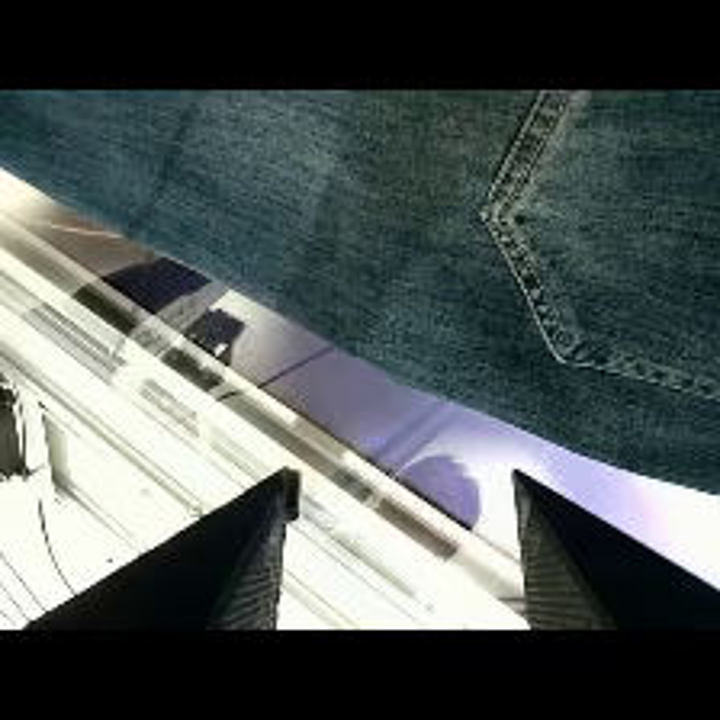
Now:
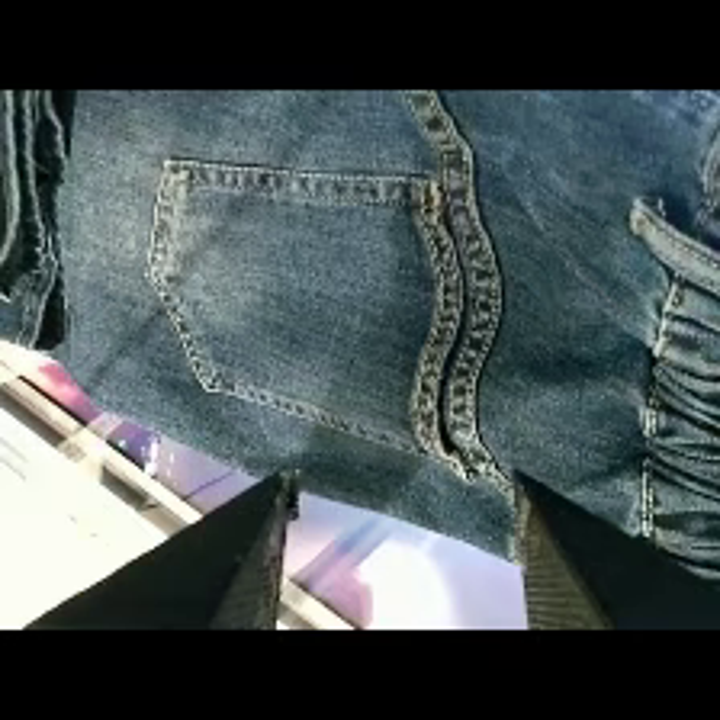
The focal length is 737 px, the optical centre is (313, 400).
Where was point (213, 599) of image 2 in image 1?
on the gripper
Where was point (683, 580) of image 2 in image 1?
on the gripper
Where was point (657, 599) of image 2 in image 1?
on the gripper
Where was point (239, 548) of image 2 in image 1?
on the gripper
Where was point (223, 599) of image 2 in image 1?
on the gripper
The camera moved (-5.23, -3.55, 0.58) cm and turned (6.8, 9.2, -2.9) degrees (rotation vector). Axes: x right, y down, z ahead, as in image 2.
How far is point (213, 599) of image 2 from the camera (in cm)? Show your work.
In image 1: it moves with the camera, so can't triangulate
Depth by eye: about 11.5 cm
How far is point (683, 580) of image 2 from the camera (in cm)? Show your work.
In image 1: it moves with the camera, so can't triangulate
Depth by eye: about 11.1 cm
